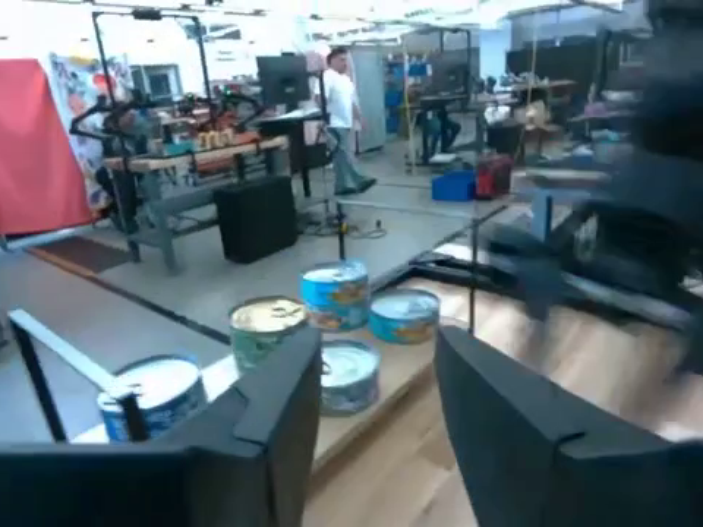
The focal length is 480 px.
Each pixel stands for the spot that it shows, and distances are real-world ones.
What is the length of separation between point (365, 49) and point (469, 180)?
6.104 feet

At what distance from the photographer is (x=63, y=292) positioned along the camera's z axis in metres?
3.413

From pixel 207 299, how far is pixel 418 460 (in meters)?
2.852

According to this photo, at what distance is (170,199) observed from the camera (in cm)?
376.9

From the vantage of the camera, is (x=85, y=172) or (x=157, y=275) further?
(x=85, y=172)

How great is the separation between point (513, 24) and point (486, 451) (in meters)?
5.370

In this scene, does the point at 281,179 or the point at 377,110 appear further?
the point at 377,110

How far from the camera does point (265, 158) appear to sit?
435.2 centimetres

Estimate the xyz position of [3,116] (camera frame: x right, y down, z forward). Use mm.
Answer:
(-3046, -1289, 4058)

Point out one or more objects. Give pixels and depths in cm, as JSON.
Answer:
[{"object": "shelf tins", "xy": [337, 293], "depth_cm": 56.9}]

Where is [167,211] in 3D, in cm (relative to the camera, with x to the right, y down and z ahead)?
(-146.7, -41.4, 375.1)

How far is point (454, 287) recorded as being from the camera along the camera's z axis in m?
0.800

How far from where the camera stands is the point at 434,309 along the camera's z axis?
555 mm

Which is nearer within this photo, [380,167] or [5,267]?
[5,267]

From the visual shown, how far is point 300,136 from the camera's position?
186.27 inches

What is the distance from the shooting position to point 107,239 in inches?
185.28

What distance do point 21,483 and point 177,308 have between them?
3.173 metres

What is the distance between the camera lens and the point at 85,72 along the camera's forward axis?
4291 millimetres
